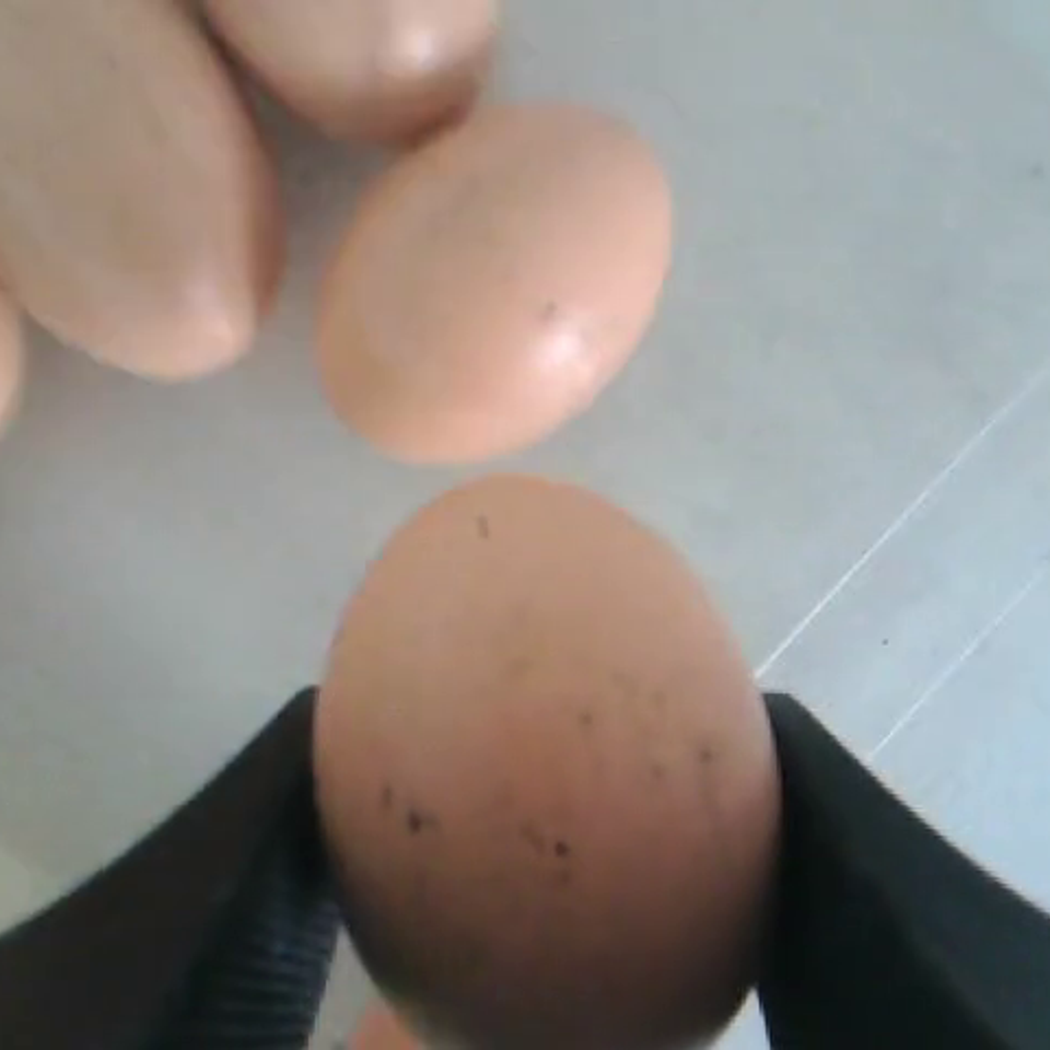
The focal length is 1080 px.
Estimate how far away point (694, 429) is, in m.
0.181
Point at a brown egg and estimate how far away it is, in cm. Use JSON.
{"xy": [497, 274], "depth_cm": 13.1}
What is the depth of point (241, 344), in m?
0.151
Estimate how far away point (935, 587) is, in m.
0.187
